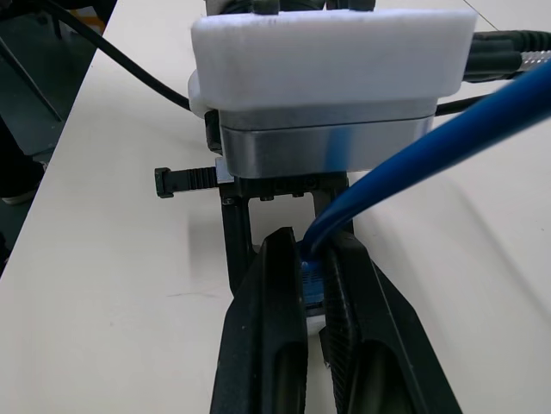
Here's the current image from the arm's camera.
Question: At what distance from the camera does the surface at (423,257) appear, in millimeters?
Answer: 171 mm

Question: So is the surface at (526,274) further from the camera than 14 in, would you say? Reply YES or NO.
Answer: NO

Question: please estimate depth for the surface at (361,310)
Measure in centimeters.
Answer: 6.3 cm

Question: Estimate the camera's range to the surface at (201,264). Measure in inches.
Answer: 6.4 in

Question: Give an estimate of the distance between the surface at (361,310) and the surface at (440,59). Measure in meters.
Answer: 0.053 m

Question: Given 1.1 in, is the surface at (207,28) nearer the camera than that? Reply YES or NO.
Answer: NO

